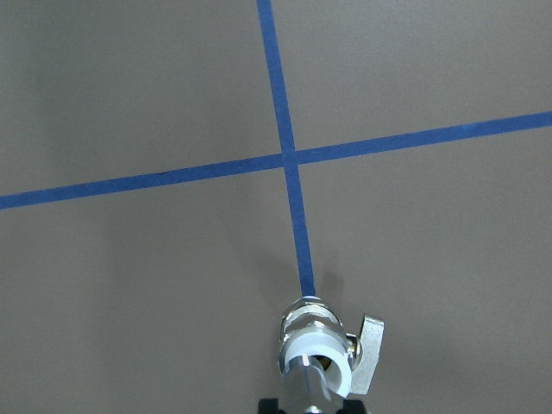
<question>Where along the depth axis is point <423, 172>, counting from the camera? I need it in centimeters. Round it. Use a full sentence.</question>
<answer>The distance from the camera to point <423, 172> comes out to 28 centimeters.</answer>
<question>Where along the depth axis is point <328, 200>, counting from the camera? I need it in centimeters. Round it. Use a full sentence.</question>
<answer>The distance from the camera to point <328, 200> comes out to 29 centimeters.</answer>
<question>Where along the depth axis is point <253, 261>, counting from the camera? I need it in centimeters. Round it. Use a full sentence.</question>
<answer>The distance from the camera to point <253, 261> comes out to 29 centimeters.</answer>
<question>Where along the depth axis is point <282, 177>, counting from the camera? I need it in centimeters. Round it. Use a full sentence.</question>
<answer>The distance from the camera to point <282, 177> comes out to 29 centimeters.</answer>
